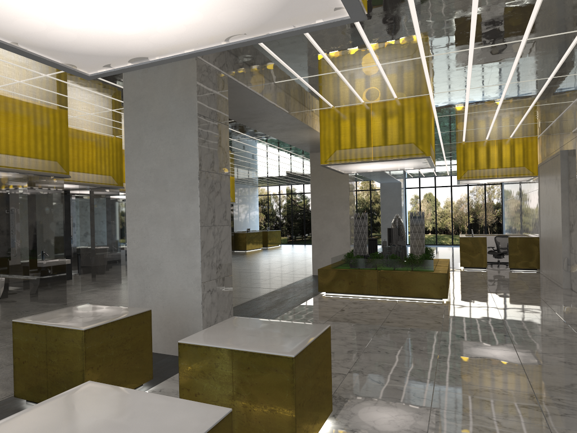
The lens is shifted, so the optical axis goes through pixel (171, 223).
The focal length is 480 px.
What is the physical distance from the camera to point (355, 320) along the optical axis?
37.9 feet

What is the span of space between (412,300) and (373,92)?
6.14 m

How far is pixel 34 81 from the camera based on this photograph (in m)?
11.6

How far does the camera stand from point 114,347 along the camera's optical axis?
6.44 metres

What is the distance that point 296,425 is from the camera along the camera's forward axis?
4.59 meters

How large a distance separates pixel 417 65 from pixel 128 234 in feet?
25.0

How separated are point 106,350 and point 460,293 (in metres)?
13.5

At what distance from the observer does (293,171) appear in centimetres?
3446

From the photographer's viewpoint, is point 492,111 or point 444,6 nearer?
point 444,6

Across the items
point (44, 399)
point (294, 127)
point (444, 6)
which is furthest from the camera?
point (294, 127)

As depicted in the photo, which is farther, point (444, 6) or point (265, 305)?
point (265, 305)

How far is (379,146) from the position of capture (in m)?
14.3

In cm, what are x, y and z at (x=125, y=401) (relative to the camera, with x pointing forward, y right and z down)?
(349, -34, 129)

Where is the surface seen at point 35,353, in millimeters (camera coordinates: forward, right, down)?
(6352, -1801, 1708)

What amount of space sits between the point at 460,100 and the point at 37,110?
40.7 feet

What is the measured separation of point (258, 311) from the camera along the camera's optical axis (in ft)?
42.5

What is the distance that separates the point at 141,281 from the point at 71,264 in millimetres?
12650

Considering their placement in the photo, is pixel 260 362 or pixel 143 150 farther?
pixel 143 150

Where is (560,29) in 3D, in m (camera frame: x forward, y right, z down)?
(8.95, 7.25, -3.62)

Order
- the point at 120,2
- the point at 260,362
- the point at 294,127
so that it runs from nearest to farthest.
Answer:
the point at 120,2 → the point at 260,362 → the point at 294,127

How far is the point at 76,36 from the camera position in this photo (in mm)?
4357

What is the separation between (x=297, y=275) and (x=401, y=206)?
76.6ft

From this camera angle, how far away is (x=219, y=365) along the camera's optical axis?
499 centimetres
